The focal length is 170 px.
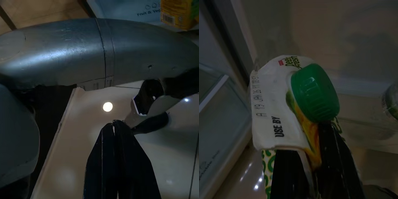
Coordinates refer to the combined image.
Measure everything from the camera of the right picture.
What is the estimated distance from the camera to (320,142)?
67 millimetres

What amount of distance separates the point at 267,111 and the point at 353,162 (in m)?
0.039

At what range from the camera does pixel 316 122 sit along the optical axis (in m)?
0.072

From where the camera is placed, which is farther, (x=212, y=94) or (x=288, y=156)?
(x=212, y=94)

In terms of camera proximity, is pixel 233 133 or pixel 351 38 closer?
pixel 351 38

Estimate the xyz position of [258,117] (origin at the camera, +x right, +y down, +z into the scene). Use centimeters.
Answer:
(-1.5, 0.7, 6.3)

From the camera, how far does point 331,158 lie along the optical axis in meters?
0.063

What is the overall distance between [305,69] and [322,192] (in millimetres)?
50

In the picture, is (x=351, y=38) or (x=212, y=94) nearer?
(x=351, y=38)

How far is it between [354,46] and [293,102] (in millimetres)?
242

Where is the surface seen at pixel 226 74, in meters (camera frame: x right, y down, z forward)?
(-0.181, -0.064, 0.425)

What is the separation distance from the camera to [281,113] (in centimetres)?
6.6

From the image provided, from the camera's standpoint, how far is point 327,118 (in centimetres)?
7.1

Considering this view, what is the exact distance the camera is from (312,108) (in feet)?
0.227

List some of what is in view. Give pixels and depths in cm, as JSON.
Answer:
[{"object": "juice carton", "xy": [285, 104], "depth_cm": 6.9}]

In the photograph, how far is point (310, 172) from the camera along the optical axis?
0.066 m

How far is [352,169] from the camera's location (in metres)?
0.063
